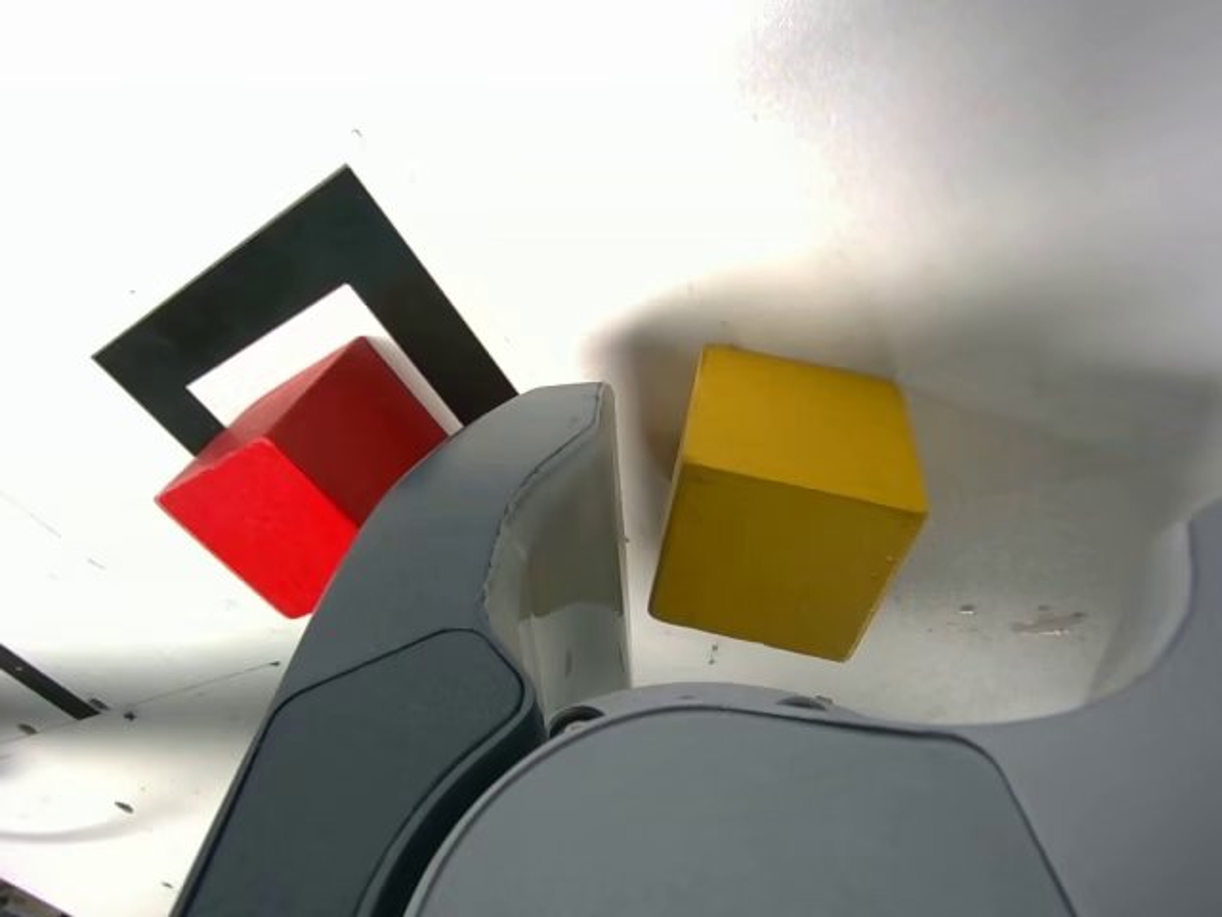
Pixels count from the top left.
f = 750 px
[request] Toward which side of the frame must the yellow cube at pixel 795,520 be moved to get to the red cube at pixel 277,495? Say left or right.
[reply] Left
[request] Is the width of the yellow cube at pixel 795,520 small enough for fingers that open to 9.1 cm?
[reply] Yes
